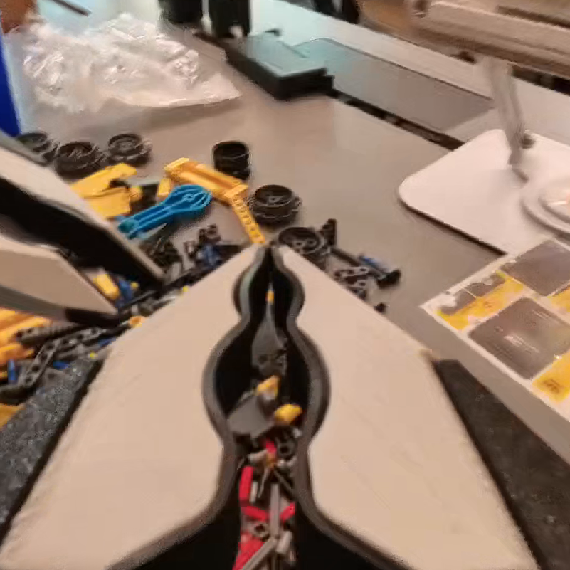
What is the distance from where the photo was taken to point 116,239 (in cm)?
19.8

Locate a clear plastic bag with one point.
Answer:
(112, 67)

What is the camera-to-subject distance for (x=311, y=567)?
7.4 centimetres

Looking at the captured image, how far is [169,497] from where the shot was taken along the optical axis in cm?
7.1

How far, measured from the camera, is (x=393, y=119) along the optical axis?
0.548 m

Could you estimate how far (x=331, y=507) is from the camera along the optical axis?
0.231ft

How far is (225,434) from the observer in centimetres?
8.1

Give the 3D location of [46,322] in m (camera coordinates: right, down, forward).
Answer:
(-0.138, 0.023, 0.327)

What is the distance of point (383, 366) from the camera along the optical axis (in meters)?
0.094

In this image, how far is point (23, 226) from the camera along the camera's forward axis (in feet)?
0.673
